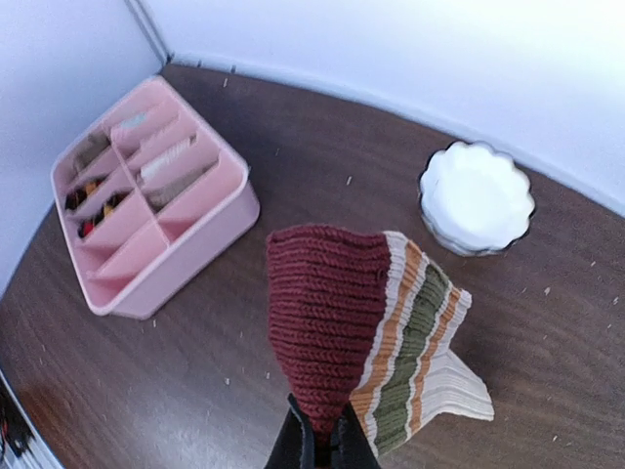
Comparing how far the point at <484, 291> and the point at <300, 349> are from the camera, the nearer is the point at <300, 349>.
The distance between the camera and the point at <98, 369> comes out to thirty-five centimetres.
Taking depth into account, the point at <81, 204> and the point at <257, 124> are twenty-nine centimetres apart.
